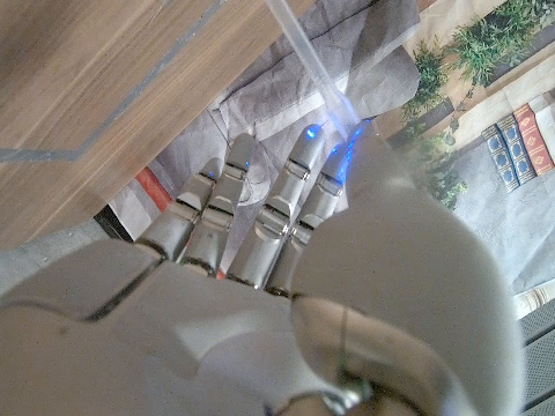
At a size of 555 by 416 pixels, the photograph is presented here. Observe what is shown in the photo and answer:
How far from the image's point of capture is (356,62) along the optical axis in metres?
0.58

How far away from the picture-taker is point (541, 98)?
0.57m

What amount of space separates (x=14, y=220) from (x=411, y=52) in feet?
2.40

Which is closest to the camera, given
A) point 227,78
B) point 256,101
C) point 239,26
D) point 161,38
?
point 161,38

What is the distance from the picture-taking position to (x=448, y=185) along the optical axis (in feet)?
1.93

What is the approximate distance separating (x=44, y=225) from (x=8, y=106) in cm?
31.8

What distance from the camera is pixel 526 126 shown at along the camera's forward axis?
578 millimetres

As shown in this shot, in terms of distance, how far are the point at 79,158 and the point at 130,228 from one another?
0.971 feet

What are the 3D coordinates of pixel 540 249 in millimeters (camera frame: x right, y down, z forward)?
(592, 88, 630)

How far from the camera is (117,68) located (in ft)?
0.86

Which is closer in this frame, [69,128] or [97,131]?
[69,128]

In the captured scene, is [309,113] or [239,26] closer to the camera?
[239,26]

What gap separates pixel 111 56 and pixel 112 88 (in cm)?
4.6

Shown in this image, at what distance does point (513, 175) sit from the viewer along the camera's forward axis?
23.50 inches

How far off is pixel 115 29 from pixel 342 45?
480 mm

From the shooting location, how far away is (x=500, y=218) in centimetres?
61.6

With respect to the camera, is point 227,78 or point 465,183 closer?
point 227,78

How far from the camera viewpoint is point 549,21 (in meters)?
0.55

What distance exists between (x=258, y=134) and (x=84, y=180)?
0.34 metres

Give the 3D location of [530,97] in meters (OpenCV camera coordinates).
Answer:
(0.505, -0.204, 0.569)

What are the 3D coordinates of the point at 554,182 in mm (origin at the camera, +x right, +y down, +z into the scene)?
(586, -50, 599)

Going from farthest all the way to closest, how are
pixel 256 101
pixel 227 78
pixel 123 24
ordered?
pixel 256 101 → pixel 227 78 → pixel 123 24

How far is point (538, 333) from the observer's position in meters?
1.25
